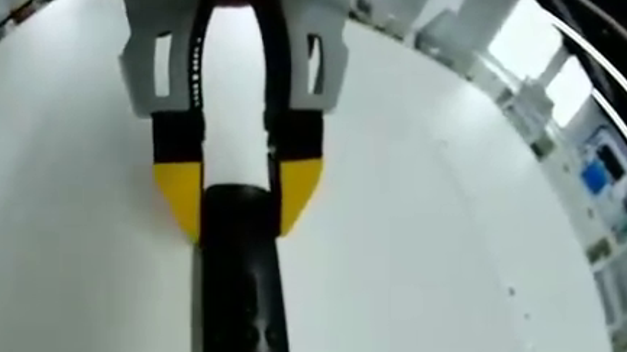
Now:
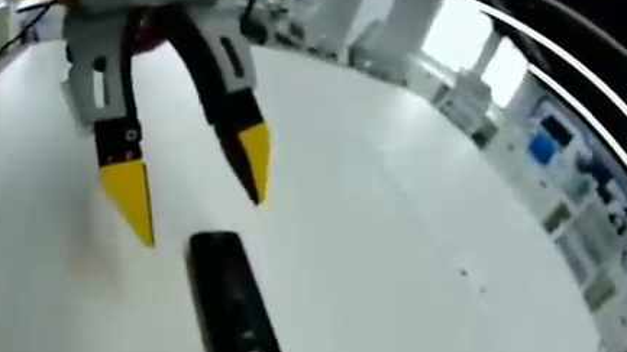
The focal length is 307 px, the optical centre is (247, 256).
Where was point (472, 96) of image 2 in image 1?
[534, 107]
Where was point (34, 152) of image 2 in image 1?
[64, 93]
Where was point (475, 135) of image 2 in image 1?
[533, 146]
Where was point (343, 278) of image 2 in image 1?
[386, 280]
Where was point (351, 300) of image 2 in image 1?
[389, 307]
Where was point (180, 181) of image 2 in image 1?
[220, 140]
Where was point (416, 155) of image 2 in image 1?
[477, 156]
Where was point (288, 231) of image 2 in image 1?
[334, 214]
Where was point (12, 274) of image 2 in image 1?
[17, 223]
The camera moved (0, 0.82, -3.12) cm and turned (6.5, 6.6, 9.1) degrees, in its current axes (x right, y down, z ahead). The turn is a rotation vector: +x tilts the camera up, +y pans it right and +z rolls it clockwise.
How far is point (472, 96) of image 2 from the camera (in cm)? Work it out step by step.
Match in image 1: (534, 107)
Lens distortion: too large to triangulate
Depth by eye ~ 161.8 cm
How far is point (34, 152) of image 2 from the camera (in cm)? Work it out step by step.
Match in image 1: (64, 93)
Lens distortion: too large to triangulate
Depth by eye ~ 24.4 cm
